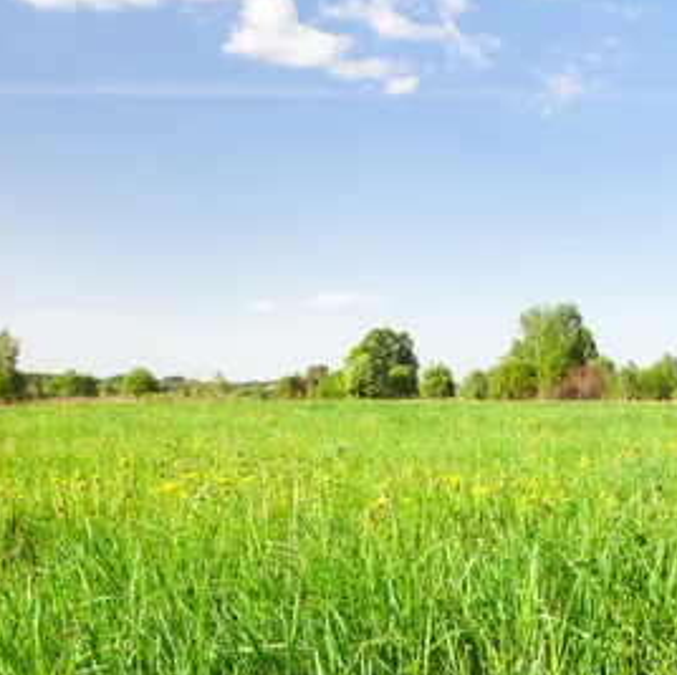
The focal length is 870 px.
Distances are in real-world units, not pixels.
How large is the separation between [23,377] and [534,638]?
73.8 m

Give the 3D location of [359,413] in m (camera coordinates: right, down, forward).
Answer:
(0.59, 1.87, 21.59)

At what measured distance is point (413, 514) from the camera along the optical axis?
4.12 m

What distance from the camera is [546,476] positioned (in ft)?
17.1

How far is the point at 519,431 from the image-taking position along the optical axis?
11.7 m

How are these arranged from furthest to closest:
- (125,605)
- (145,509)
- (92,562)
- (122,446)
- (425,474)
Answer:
1. (122,446)
2. (425,474)
3. (145,509)
4. (92,562)
5. (125,605)

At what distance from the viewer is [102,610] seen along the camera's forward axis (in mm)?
2891

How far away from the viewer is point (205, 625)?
2830 mm

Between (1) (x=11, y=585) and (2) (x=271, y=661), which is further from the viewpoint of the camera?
(1) (x=11, y=585)

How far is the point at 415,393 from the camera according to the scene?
239 ft

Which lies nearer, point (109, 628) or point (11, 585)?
point (109, 628)

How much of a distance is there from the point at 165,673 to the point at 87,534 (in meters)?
1.85

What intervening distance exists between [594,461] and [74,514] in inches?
142

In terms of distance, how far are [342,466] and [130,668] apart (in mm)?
3851

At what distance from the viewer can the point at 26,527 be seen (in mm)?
4941

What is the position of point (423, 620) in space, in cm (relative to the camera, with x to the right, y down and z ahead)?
(27, 87, 273)

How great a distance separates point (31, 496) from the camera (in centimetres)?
570

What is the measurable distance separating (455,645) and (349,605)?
399 mm

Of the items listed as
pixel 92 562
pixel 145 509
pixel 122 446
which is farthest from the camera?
pixel 122 446

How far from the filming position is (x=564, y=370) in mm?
67235

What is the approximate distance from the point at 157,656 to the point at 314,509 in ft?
5.53

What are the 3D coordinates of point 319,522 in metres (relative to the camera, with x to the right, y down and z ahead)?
(-0.07, 0.80, 3.86)

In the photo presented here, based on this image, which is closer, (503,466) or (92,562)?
(92,562)
